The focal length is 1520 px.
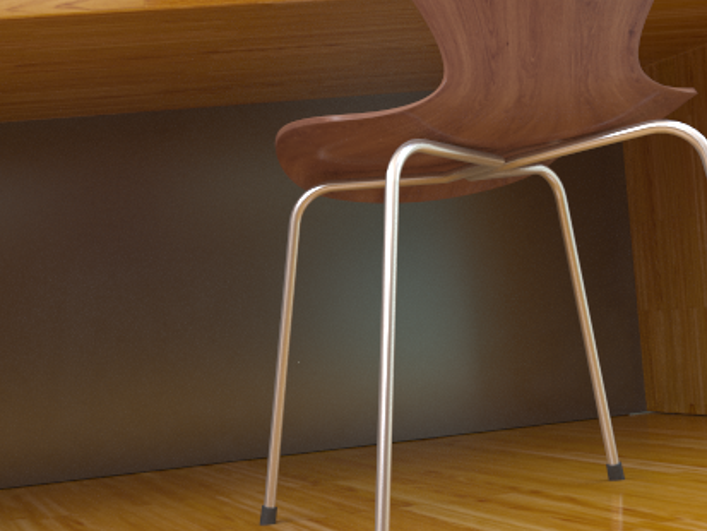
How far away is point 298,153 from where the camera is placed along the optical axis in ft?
4.99

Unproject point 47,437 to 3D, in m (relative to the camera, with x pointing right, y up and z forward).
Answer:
(-0.47, -0.26, 2.28)

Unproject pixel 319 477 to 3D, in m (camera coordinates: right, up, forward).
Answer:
(-0.05, -0.28, 2.04)

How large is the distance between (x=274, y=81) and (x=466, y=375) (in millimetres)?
606

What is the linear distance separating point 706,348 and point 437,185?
0.90 m

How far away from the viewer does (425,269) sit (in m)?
2.49

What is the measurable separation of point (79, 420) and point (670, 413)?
96 cm

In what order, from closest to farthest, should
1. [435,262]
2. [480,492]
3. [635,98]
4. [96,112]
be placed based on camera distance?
[635,98] → [480,492] → [96,112] → [435,262]

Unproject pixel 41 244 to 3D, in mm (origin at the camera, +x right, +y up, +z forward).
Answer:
(-476, 35, 2299)

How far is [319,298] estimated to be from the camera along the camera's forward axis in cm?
243

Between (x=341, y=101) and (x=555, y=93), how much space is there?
1.10 meters

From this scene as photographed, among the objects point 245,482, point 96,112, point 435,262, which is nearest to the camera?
point 245,482

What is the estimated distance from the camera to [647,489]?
1647 millimetres

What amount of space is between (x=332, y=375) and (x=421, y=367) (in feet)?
0.49

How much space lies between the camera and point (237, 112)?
2.41m

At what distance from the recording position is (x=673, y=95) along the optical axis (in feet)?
4.73

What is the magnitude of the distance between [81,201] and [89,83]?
12.8 inches

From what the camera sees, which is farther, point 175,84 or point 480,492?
point 175,84

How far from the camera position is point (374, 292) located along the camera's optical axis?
8.09 ft

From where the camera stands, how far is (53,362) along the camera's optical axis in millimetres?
2292

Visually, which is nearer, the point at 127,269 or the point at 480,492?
the point at 480,492

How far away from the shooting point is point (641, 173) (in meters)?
2.57

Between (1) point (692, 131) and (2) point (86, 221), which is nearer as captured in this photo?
(1) point (692, 131)
